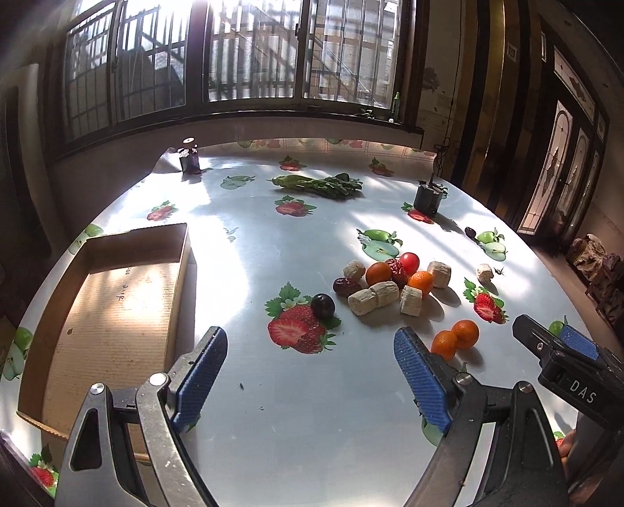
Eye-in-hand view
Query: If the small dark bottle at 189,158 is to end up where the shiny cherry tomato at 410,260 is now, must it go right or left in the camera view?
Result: Right
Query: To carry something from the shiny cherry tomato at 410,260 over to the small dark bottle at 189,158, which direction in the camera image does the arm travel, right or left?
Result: Left
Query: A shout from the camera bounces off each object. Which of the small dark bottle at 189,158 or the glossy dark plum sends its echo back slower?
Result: The small dark bottle
